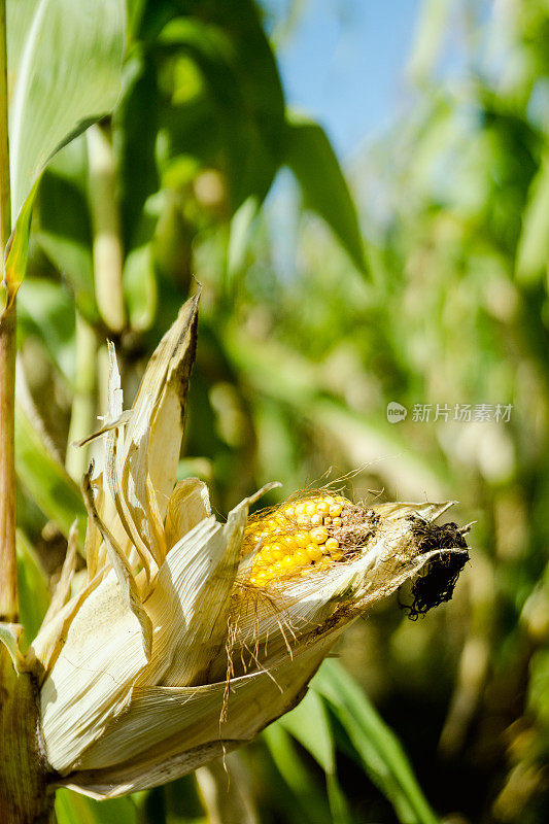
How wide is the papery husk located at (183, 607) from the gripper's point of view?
about 129 millimetres
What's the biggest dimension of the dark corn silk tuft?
about 50 millimetres
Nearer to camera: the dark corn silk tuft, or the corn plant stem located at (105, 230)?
the dark corn silk tuft
